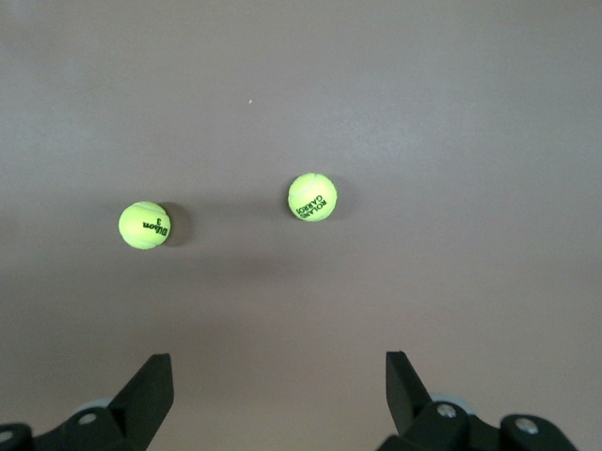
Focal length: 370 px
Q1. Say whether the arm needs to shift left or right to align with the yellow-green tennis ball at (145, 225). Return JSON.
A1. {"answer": "left"}

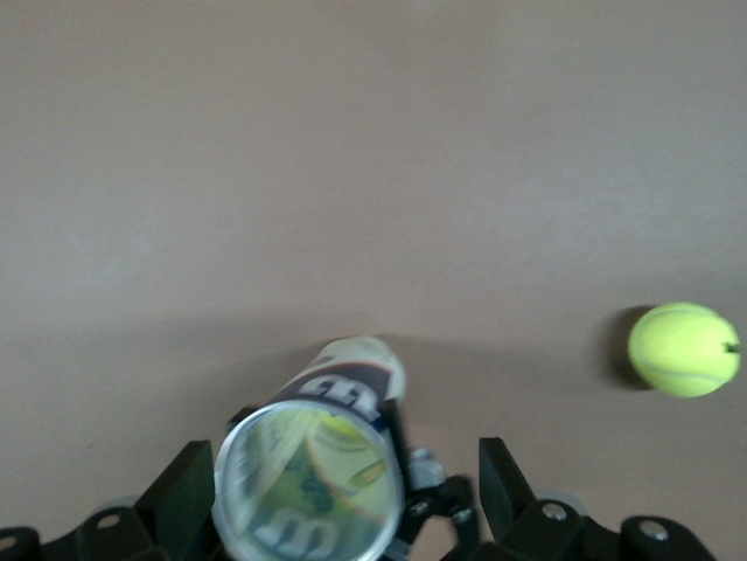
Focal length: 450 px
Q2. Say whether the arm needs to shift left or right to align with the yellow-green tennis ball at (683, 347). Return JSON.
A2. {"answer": "right"}

